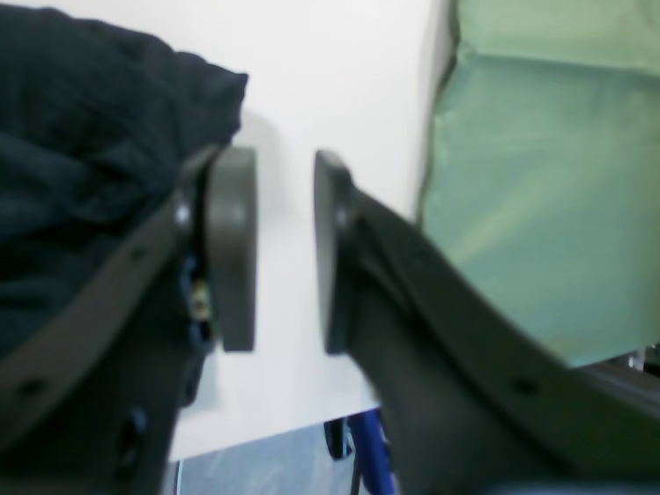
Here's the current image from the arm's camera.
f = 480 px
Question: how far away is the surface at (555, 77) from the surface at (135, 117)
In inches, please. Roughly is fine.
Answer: 10 inches

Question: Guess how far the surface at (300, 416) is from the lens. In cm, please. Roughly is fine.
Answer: 25 centimetres

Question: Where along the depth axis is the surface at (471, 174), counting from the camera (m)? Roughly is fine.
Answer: 0.28 metres

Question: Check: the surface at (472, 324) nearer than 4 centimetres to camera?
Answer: nope

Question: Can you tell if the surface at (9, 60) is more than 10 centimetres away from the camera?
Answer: yep

